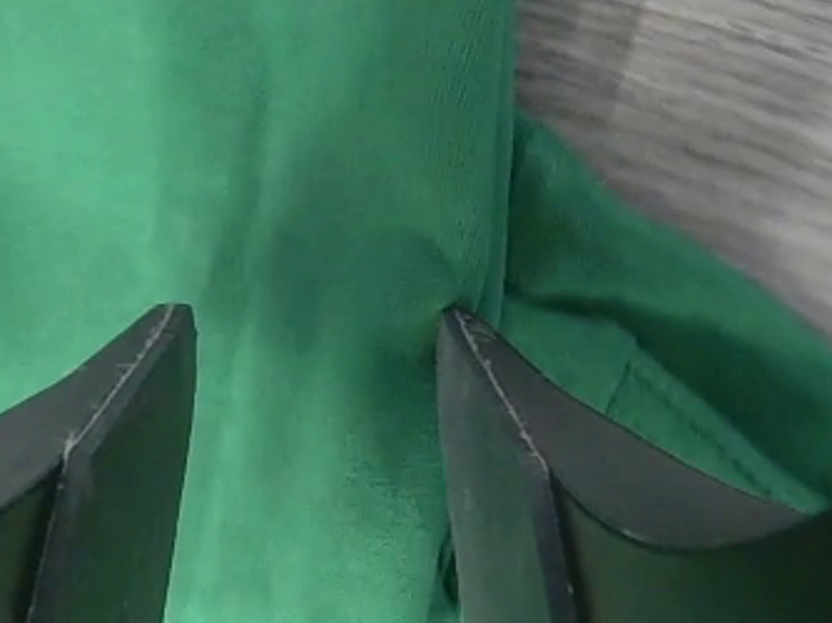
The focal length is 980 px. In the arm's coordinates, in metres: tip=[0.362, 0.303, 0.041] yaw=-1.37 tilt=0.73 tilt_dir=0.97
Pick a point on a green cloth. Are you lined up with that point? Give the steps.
Green cloth: pixel (8, 66)
Spot straight below the gripper: (321, 318)
Offset right in the picture: about -0.068 m
Offset up in the picture: about 0.030 m
Picture right, in the arm's axes = (cos(yaw), sin(yaw)) = (cos(-1.37), sin(-1.37)) = (0.199, -0.980)
Picture up, in the arm's axes = (-sin(yaw), cos(yaw)) = (0.980, 0.199)
Move = offset right * picture right + offset up * picture up = -0.068 * (0.199, -0.980) + 0.030 * (0.980, 0.199) = (0.016, 0.073) m
Goal = tip + move = (0.362, 0.303) + (0.016, 0.073) = (0.378, 0.376) m
Length of the move = sqrt(0.016^2 + 0.073^2) = 0.075 m
Lined up (within 0.02 m)? 0.075 >= 0.02, so no
